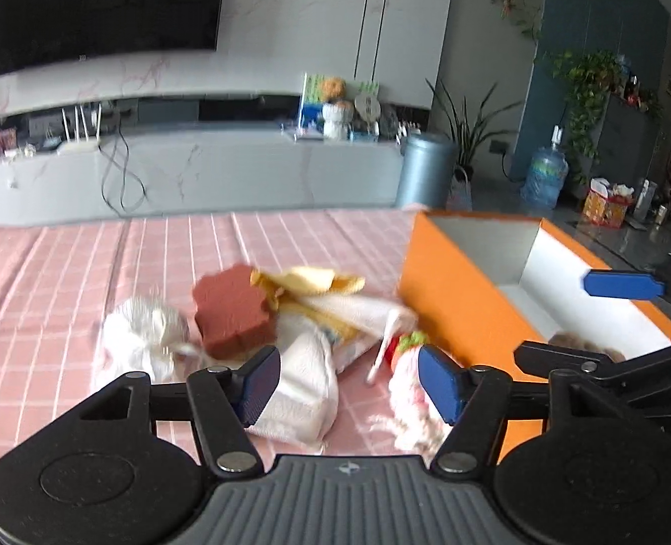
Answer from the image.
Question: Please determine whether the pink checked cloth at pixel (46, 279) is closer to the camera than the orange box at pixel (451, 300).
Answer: no

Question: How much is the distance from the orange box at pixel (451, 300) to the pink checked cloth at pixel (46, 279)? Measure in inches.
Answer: approx 19.7 in

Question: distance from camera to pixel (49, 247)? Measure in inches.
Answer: Maybe 18.0 in.

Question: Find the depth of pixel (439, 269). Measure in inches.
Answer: 13.9 in, roughly.

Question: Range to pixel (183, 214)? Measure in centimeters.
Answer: Maybe 154.9 cm.

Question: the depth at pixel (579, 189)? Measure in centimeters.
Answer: I'd estimate 227.2 cm.

